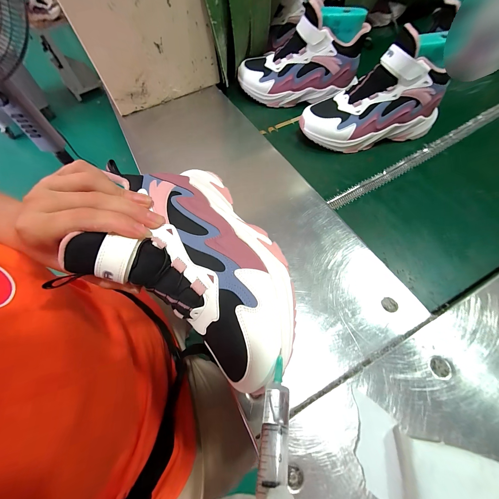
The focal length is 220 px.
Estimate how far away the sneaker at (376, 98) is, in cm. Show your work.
Edges: (303, 134), (420, 36)
True size across the view: about 28.1 cm
Size in pixels = sqrt((420 - 303)^2 + (134 - 36)^2) = 153 px
Depth = focal length * true size / size in pixels = 220 * 28.1 / 153 = 40.4 cm
